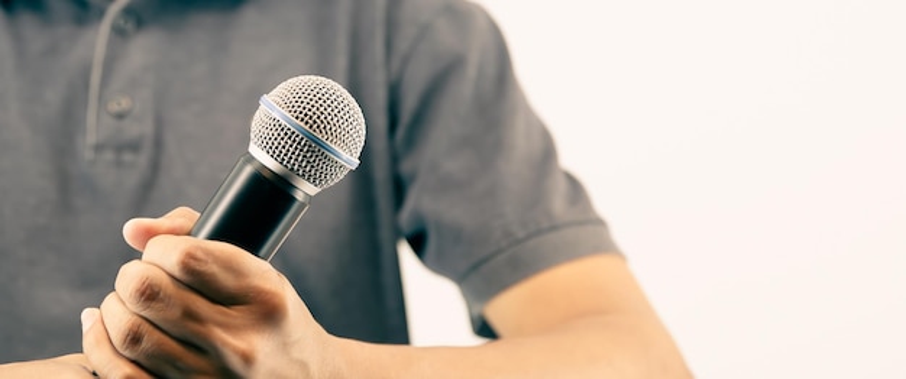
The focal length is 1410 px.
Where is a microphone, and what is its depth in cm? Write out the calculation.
Pixel: (285, 164)
Opposite edges: (227, 242), (342, 87)
Size in pixels = √((342 - 227)² + (242 - 87)²) = 193 px
Real size ≈ 8.8 cm
Depth = focal length · real size / size in pixels = 1410 · 8.8 / 193 = 64.3 cm
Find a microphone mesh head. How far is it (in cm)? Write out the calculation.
Pixel: (319, 120)
Opposite edges: (267, 96), (356, 158)
Size in pixels = √((356 - 267)² + (158 - 96)²) = 108 px
Real size ≈ 5.1 cm
Depth = focal length · real size / size in pixels = 1410 · 5.1 / 108 = 66.6 cm
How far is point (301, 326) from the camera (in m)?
0.667
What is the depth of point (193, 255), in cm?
60.9
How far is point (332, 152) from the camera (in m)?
0.656
